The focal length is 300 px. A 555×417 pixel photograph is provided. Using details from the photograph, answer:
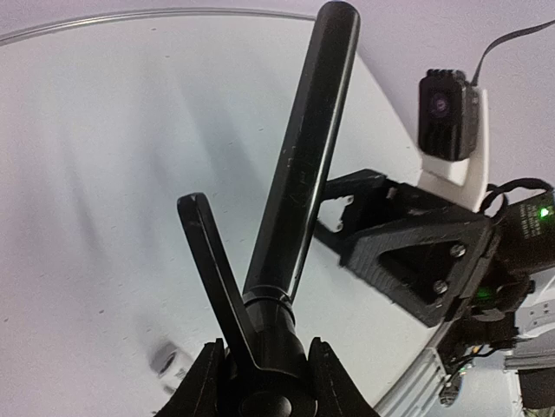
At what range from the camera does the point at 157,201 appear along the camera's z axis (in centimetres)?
31.5

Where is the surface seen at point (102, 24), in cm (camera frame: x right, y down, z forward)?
(-26.1, -27.8, 35.2)

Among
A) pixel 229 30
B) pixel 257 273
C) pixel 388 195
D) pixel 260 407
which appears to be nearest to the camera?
pixel 260 407

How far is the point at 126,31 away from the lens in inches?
14.45

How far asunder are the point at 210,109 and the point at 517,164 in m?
0.593

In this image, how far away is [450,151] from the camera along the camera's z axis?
14.8 cm

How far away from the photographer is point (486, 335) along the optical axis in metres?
0.403

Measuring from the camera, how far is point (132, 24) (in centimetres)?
37.6

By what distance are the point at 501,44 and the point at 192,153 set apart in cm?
60.3

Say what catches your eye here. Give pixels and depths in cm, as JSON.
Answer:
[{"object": "long tube", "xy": [303, 156], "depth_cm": 14.3}, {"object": "flat lever", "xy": [208, 252], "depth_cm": 7.0}]

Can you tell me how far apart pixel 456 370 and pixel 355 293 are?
29.4 cm

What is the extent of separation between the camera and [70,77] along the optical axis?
1.004 ft

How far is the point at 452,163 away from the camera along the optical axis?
153 mm

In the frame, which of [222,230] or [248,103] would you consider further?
[248,103]

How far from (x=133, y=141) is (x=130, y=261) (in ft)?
0.470

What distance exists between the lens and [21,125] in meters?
0.259

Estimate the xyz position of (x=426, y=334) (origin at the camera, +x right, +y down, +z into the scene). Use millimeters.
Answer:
(277, 233, 439)

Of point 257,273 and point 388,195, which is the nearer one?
point 257,273
